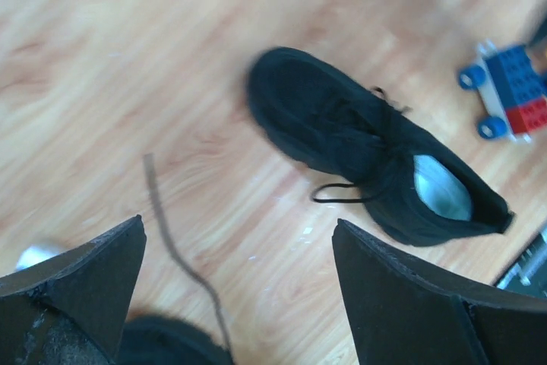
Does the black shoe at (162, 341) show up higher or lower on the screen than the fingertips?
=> Lower.
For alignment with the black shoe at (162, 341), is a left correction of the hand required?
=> Yep.
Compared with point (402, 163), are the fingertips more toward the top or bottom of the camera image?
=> Bottom.
